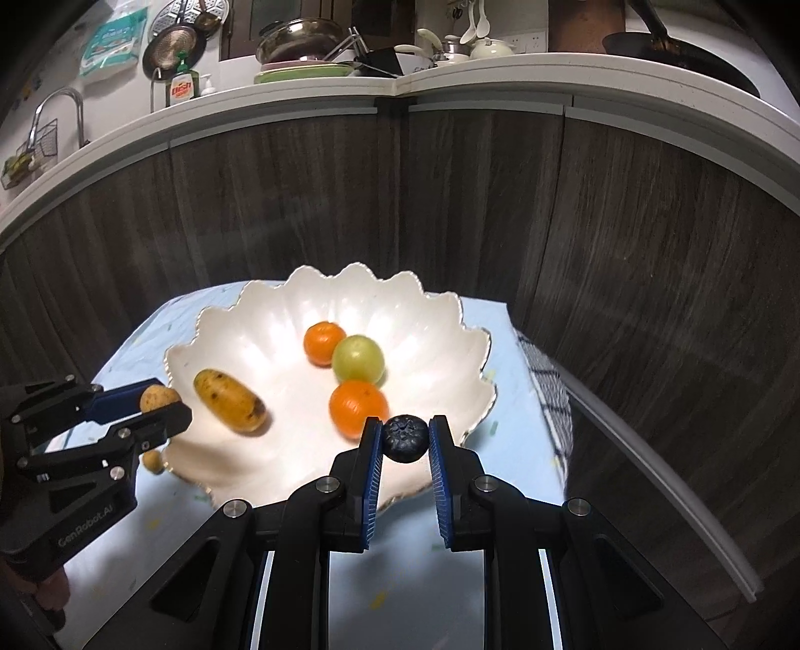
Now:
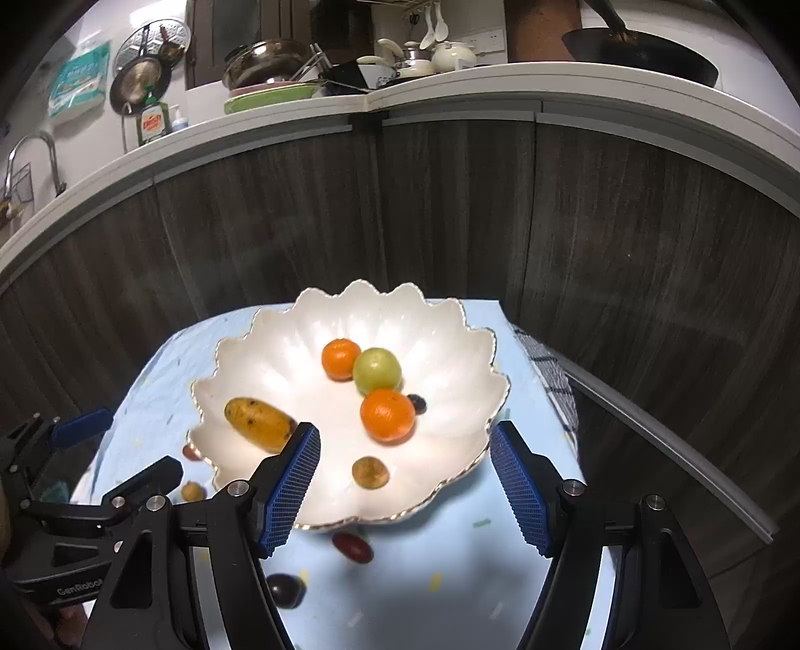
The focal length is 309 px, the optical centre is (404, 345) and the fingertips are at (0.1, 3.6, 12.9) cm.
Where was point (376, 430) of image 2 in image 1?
[342, 423]
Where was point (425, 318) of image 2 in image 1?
[420, 311]
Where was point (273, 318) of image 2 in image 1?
[262, 292]
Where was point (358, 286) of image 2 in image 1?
[355, 269]
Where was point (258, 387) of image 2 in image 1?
[235, 361]
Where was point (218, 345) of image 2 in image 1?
[202, 313]
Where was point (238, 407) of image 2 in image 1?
[205, 379]
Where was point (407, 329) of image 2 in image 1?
[400, 320]
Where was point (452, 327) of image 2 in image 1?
[447, 324]
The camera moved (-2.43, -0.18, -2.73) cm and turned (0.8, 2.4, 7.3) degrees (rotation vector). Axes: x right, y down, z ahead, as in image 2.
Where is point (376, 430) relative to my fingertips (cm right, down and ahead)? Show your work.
Same point in image 1: (342, 423)
Lens distortion: small
With the camera's turn undone = (342, 423) rotated by (-0.8, -2.4, -7.3) degrees = (339, 436)
Disparity in x = 339 - 376 = -37 px
Pixels from centre = 339 - 404 = -65 px
Depth = (focal length × move right - pixels from centre × move ahead) / disparity = (309 × (-2.43) - (-65) × (-2.73)) / (-37) = (-750.87 - 177.45) / (-37) = -928.32 / (-37) = 25.1 cm
Right of the camera ≈ -2.3 cm
Down from the camera ≈ 7.1 cm
Offset = (right, down, depth) - fingertips = (-2.3, 7.1, 25.1) - (0.1, 3.6, 12.9) = (-2.4, 3.5, 12.2) cm
Would closing now pinch that exact spot? no
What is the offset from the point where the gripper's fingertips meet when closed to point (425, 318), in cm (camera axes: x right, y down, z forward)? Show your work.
Same point in image 1: (420, 311)
Lens distortion: small
With the camera's turn undone = (420, 311) rotated by (-0.8, -2.4, -7.3) degrees = (403, 314)
Disparity in x = 403 - 425 = -22 px
Pixels from centre = 403 - 404 = -1 px
Depth = (focal length × move right - pixels from centre × move ahead) / disparity = (309 × (-2.43) - (-1) × (-2.73)) / (-22) = (-750.87 - 2.73) / (-22) = -753.6 / (-22) = 34.3 cm
Right of the camera = (x - centre x) × depth / focal length = (425 - 404) × 34.3 / 309 = 2.3 cm
Down from the camera = (y - centre y) × depth / focal length = (318 - 345) × 34.3 / 309 = -3.0 cm
Offset = (right, down, depth) - fingertips = (2.3, -3.0, 34.3) - (0.1, 3.6, 12.9) = (2.2, -6.6, 21.4) cm
Would closing now pinch that exact spot? no
